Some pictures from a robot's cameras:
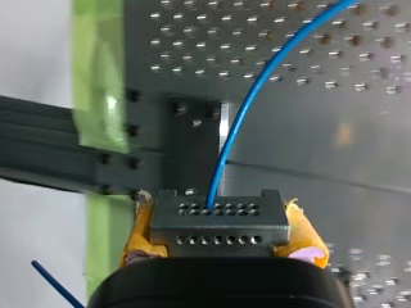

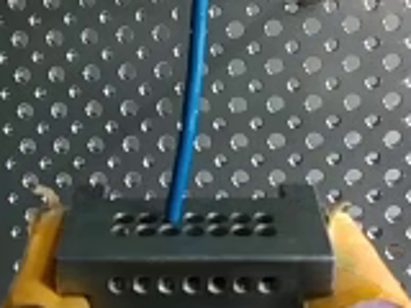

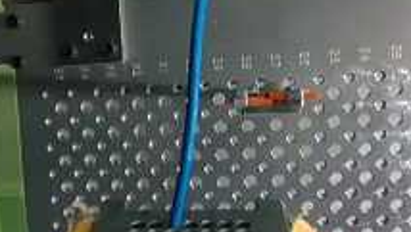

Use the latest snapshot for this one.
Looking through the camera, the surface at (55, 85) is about 0.431 m away.
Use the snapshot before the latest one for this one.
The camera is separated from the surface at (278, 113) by 0.410 m.
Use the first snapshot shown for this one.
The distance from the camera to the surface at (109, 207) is 0.366 m.
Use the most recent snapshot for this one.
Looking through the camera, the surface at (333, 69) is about 0.407 m away.
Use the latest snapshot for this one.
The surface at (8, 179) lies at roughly 0.439 m from the camera.
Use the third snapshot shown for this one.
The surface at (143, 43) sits 0.422 m from the camera.
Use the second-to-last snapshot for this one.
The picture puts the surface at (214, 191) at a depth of 0.422 m.
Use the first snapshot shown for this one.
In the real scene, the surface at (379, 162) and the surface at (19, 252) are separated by 0.374 m, point to point.
